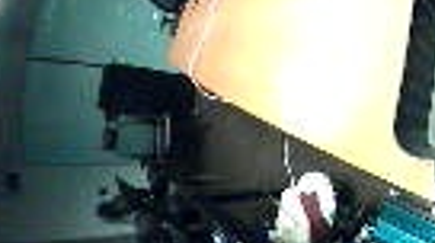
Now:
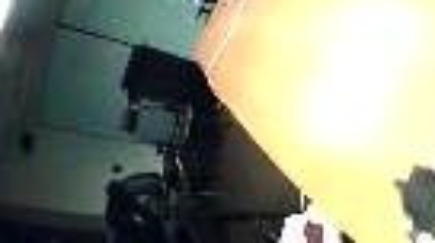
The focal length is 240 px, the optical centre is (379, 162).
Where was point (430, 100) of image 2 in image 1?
[392, 42]
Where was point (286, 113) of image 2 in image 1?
[275, 81]
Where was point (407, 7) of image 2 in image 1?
out of view
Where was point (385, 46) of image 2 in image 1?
[353, 11]
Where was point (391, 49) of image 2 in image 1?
[358, 12]
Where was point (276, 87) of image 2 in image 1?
[263, 63]
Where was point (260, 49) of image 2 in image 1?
[241, 36]
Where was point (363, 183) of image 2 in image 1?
[350, 115]
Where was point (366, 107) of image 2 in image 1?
[344, 58]
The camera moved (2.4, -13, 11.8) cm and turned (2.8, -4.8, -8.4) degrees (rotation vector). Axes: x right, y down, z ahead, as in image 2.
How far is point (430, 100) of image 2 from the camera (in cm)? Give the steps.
Match in image 1: (392, 42)
Lens distortion: too large to triangulate
Depth by eye ≈ 40.0 cm
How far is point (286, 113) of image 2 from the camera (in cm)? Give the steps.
Match in image 1: (275, 81)
Lens distortion: too large to triangulate
Depth by eye ≈ 62.8 cm
